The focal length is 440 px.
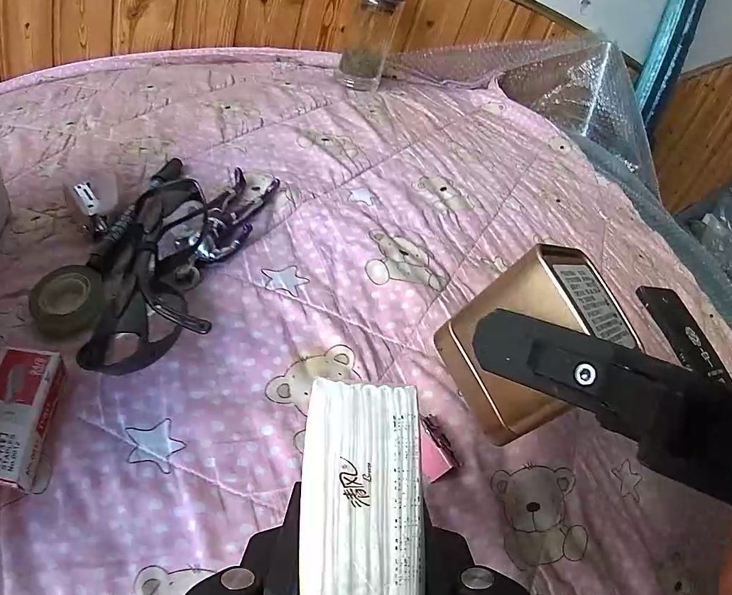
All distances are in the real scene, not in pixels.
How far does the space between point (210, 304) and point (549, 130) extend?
2.161ft

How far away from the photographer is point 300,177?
360 mm

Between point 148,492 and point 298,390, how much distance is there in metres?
0.09

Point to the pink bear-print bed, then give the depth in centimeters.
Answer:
[498, 200], 42.6 centimeters

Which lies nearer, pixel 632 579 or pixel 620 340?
pixel 620 340

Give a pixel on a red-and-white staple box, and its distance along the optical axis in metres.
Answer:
(15, 417), 0.145 metres

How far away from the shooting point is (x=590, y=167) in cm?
63.7

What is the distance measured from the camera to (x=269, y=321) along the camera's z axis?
0.24 m

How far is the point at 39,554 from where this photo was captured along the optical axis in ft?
0.39

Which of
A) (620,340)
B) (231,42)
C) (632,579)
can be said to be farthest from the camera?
(231,42)

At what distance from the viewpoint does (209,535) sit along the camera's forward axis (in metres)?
0.15

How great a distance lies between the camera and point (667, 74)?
73.8cm

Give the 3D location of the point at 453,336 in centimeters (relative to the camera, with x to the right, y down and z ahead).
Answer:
(2.6, 1.1, 12.9)

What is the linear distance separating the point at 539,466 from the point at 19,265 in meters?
0.35

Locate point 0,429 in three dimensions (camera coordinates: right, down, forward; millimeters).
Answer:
(-165, 49, 138)

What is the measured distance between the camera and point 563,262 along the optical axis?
12.0 cm

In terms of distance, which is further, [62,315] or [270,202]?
[270,202]

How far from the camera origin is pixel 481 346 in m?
0.12

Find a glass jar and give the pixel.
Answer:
[374, 30]

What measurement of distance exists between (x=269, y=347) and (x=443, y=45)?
68.1 cm

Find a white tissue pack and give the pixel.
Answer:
(361, 505)
